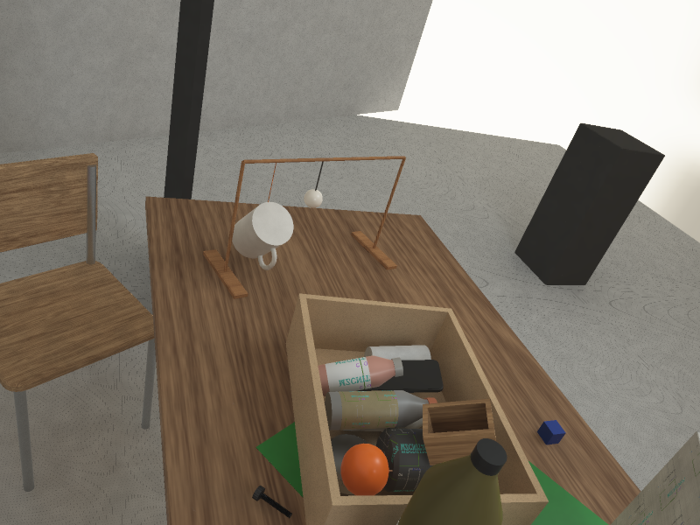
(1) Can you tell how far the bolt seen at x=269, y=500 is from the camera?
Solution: 0.735 metres.
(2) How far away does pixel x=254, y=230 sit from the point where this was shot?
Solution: 1.058 metres.
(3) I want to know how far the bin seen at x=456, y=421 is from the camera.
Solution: 0.783 metres.
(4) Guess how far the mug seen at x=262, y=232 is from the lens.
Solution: 1.066 metres.
